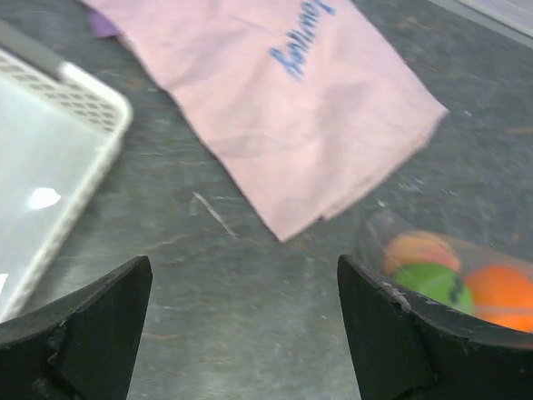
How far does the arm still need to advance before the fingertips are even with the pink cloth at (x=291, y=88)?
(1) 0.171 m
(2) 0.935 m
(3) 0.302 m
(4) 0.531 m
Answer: 3
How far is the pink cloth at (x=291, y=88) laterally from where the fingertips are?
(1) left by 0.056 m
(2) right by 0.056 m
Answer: 2
